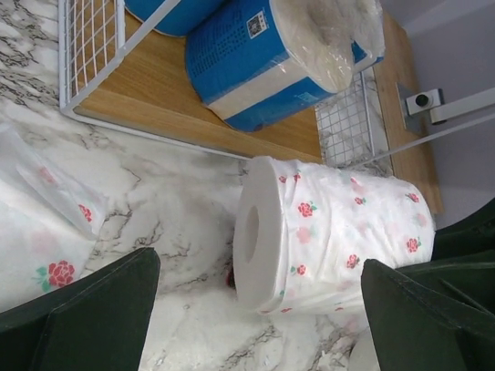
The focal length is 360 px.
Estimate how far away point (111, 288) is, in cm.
10.8
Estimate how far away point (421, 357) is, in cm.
8.9
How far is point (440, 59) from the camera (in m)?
0.813
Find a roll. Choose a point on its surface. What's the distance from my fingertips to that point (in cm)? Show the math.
Where the fingertips would meet: pixel (255, 268), depth ≈ 14.9 cm
Roll: pixel (311, 221), depth ≈ 21.6 cm
Forward = object depth - fingertip depth = 21.6 - 14.9 = 6.7 cm
Right of the fingertips ≈ 3.1 cm
Down from the fingertips ≈ -2.0 cm
Total distance = √(forward² + right² + down²) = √(6.7² + 3.1² + (-2.0)²) = 7.6 cm
